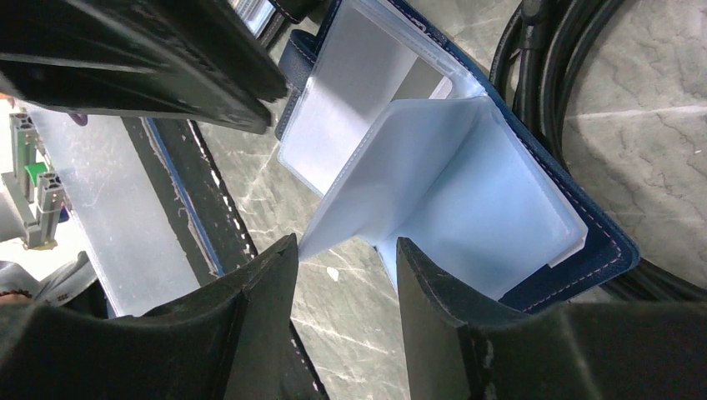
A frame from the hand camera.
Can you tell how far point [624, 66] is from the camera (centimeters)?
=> 11.2cm
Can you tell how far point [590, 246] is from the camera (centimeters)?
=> 11.0cm
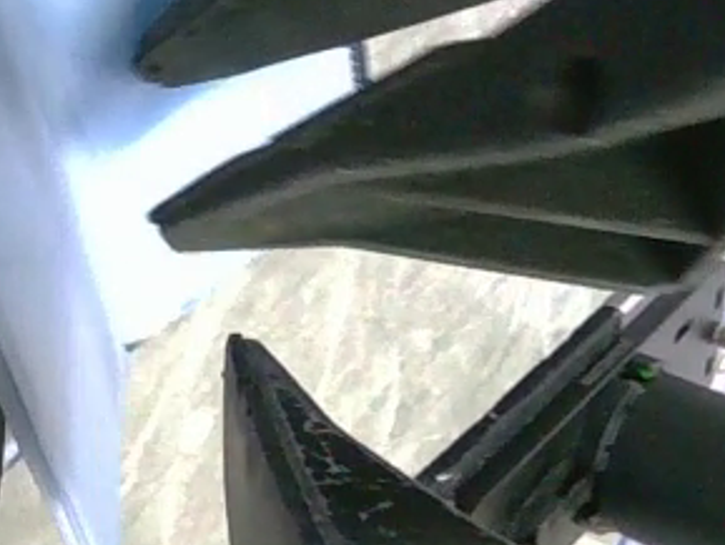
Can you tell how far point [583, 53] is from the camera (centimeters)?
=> 11.6cm
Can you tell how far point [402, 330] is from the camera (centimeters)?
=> 30.9cm
